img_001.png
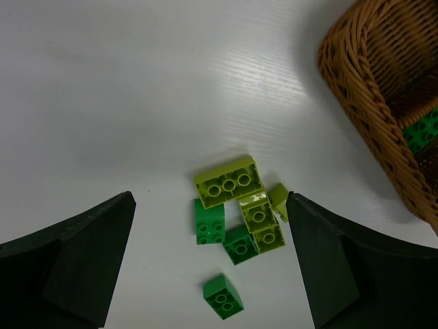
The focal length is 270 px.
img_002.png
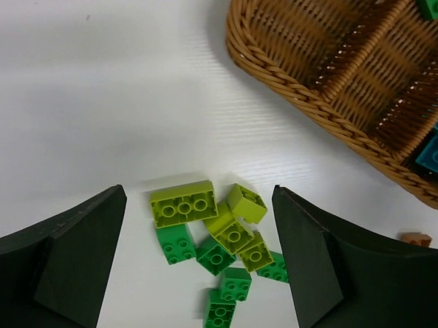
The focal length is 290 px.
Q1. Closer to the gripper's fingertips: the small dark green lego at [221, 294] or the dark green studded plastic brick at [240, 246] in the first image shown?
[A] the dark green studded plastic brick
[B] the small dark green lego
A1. A

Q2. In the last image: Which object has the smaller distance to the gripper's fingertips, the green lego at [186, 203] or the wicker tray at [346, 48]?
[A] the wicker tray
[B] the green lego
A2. B

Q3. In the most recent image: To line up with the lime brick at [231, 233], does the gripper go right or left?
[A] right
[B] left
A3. A

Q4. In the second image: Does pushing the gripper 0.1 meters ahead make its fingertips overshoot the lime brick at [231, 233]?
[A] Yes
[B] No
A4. A

